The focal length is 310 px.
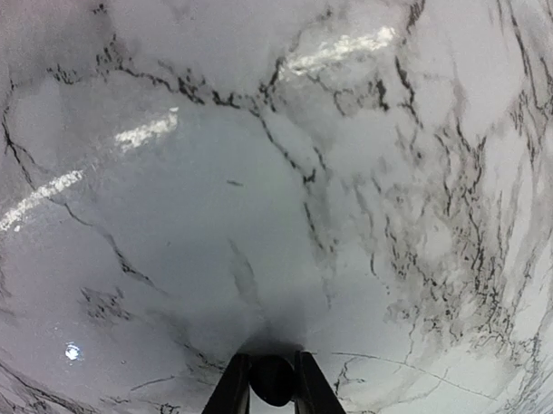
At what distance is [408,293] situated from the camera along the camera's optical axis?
88 mm

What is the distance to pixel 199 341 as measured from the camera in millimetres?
85

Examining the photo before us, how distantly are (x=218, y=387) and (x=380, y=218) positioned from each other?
0.060 meters

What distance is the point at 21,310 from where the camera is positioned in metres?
0.074

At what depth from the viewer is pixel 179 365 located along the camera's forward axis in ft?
0.294

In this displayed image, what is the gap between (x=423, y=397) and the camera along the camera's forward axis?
0.125 meters

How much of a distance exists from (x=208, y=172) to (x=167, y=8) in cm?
3.5

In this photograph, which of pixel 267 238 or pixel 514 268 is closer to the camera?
pixel 267 238

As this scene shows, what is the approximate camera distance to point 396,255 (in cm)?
8.1

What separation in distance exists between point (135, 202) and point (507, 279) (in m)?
0.127

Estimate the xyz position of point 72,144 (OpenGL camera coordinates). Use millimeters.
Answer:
(-44, 14, -57)

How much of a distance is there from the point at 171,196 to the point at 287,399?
0.072 m

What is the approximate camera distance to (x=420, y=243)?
80 mm

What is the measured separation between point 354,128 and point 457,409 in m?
0.193

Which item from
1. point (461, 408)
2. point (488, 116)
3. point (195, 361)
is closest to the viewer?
point (488, 116)

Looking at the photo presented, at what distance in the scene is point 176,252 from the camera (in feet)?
0.234

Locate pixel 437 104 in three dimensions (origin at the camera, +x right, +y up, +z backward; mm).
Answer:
(38, 24, -64)

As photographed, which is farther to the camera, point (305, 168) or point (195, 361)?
point (195, 361)

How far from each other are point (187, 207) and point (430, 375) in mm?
127

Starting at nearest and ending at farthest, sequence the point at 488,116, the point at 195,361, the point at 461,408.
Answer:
1. the point at 488,116
2. the point at 195,361
3. the point at 461,408

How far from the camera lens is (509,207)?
8.0cm

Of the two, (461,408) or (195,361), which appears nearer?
(195,361)

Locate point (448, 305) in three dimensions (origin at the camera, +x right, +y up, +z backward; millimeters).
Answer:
(60, -34, -94)
